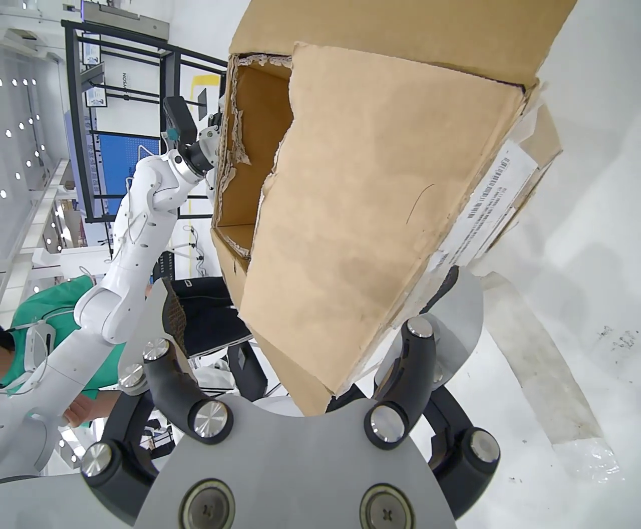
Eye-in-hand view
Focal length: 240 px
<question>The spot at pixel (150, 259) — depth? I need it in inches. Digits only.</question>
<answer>20.7</answer>
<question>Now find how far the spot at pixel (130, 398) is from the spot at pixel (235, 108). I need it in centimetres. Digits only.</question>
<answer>31.3</answer>
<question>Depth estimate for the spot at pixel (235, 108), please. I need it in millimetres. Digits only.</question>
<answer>288</answer>
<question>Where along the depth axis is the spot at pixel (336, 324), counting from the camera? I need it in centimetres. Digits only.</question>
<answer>18.8</answer>
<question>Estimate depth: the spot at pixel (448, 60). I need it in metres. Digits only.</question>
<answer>0.103</answer>
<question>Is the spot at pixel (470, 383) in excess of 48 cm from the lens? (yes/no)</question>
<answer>No</answer>
